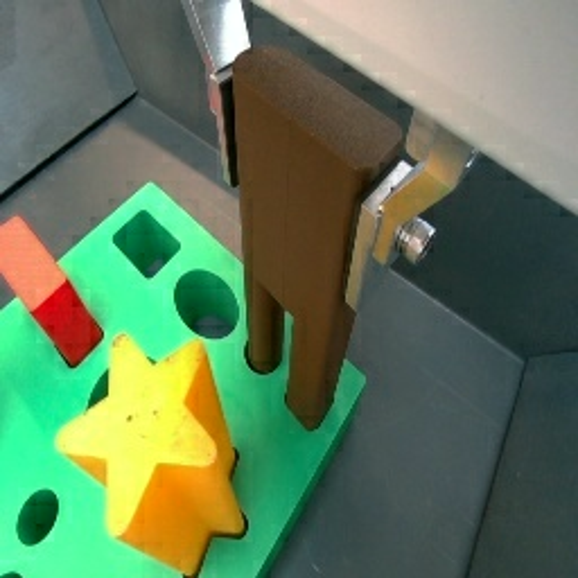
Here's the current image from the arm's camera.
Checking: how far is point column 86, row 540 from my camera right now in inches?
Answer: about 7.6 inches
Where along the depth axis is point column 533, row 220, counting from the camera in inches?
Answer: about 9.5 inches
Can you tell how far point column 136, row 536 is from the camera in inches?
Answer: about 4.4 inches
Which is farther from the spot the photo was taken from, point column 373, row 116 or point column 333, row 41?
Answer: point column 373, row 116
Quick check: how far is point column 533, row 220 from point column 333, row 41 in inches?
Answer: about 8.9 inches
